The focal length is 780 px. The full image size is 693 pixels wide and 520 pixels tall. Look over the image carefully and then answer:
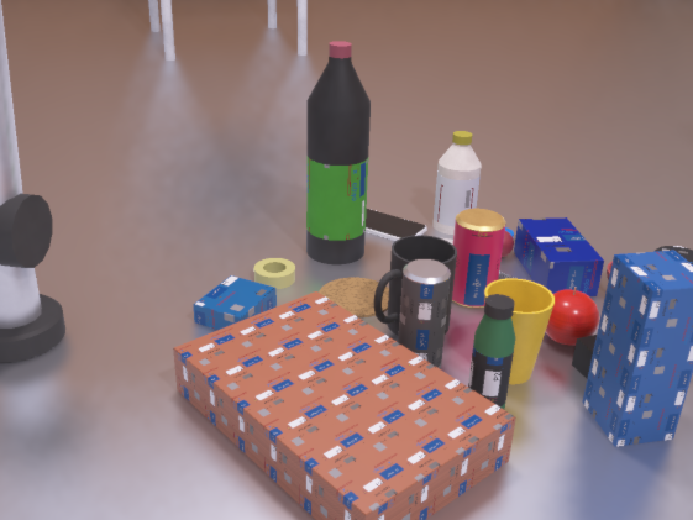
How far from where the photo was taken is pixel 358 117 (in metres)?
1.048

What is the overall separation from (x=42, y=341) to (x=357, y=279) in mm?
417

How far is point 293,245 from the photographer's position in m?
1.195

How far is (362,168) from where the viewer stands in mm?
1091

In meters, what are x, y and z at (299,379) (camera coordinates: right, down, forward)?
(-0.048, 0.123, 0.798)

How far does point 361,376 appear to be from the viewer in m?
0.806

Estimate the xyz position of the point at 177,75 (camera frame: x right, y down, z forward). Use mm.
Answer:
(-440, -479, 2036)

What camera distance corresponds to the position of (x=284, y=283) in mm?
1075

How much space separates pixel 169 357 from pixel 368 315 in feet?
0.848

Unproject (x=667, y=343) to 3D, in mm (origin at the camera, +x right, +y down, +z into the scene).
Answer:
(314, 82, 749)

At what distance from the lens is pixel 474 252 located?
1001 millimetres

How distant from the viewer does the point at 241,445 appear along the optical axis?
78.2cm

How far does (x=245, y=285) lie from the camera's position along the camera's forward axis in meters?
1.024

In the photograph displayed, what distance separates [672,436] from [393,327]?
0.349 m

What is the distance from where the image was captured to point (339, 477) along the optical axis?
675 mm
